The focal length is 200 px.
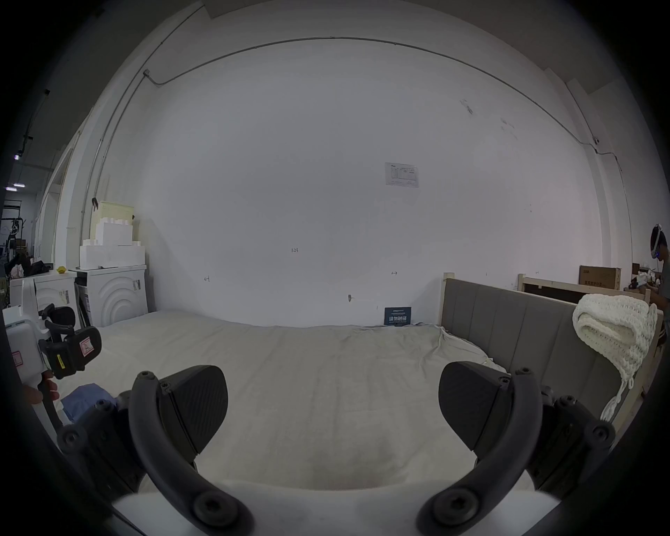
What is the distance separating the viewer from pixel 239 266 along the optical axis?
1188 millimetres

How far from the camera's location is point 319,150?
114.6 cm

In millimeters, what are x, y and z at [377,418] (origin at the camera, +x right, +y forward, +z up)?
(110, 420, -394)

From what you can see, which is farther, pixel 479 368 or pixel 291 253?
pixel 291 253

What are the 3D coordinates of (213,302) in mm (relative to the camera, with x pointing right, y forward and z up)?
(-845, 1200, -231)

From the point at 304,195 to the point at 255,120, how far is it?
2.475 ft

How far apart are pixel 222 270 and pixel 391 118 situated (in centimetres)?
159.5

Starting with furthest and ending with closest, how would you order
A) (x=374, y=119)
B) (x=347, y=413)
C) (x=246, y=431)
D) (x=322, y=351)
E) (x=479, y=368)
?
(x=374, y=119), (x=322, y=351), (x=347, y=413), (x=246, y=431), (x=479, y=368)

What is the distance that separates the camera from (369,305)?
1.20m

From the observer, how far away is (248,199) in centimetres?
116.5

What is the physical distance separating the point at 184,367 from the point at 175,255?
1.04 m

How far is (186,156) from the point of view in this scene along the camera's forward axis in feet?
3.75

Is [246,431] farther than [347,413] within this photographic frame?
No

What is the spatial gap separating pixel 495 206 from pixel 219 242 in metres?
2.02

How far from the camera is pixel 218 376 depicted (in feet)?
0.24

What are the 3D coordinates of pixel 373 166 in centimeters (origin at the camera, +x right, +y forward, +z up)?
(24.6, 115.2, 65.2)

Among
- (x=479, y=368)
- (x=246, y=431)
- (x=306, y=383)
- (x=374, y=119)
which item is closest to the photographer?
(x=479, y=368)

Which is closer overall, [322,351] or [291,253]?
[322,351]

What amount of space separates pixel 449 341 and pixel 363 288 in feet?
1.91

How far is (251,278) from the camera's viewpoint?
3.906ft

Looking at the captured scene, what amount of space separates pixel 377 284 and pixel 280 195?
2.691ft

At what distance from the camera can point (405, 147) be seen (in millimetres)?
1140

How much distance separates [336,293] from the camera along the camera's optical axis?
3.911ft
